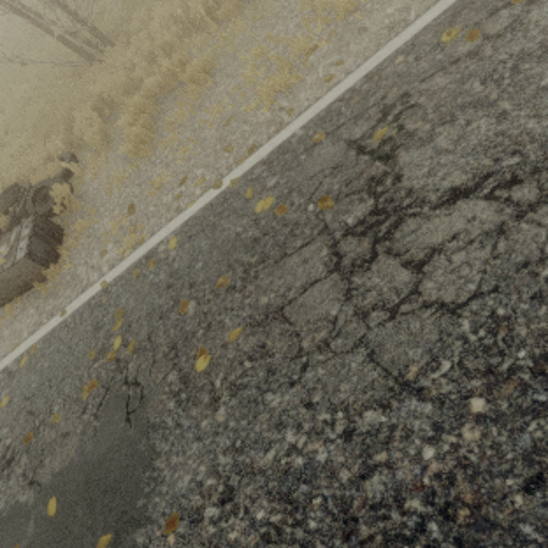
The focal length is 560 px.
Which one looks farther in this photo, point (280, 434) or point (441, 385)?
point (280, 434)

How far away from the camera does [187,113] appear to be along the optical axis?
7.07m

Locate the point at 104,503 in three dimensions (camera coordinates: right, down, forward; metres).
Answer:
(-1.39, 1.80, 4.63)

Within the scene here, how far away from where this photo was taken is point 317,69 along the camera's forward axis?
5.89 meters

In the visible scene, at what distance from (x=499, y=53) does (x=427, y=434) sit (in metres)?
2.85

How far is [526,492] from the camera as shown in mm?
3103

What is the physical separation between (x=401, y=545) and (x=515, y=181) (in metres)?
2.25

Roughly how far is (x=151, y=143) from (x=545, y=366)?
5.49 m

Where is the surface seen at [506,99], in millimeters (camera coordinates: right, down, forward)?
(1617, -1269, 4147)

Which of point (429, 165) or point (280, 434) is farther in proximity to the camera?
point (429, 165)

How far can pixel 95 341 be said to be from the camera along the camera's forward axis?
573cm

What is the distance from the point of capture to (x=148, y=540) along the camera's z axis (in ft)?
13.9

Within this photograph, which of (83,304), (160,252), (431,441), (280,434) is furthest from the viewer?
(83,304)

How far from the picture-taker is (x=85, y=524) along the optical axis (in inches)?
183

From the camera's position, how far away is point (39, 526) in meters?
4.95

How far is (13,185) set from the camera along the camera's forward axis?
28.5 ft

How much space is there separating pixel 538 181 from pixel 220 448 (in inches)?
109

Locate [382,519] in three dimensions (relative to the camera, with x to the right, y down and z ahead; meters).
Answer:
(0.55, 1.30, 3.42)

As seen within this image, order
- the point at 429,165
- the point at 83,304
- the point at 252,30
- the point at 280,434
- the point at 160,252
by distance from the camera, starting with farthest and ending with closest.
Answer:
1. the point at 252,30
2. the point at 83,304
3. the point at 160,252
4. the point at 429,165
5. the point at 280,434

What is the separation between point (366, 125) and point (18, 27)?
43.2ft

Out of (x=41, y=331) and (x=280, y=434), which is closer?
(x=280, y=434)

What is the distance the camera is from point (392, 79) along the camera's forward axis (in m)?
4.94

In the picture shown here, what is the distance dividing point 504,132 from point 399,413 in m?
2.02
